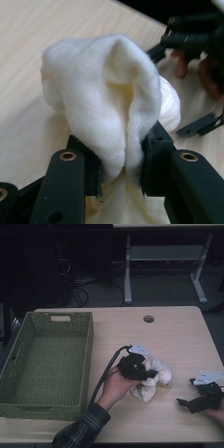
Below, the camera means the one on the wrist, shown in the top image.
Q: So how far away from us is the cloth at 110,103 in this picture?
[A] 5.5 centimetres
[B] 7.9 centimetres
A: B
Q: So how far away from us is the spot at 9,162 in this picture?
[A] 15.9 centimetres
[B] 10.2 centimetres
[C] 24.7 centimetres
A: A
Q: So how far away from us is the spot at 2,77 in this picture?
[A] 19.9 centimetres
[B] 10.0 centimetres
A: A
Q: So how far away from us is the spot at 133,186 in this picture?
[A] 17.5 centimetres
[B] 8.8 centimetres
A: B
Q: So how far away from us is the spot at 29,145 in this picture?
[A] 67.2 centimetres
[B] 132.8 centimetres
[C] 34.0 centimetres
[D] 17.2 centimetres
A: D
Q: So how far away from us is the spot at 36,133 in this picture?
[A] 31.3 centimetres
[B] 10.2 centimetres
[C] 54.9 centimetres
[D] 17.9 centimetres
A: D
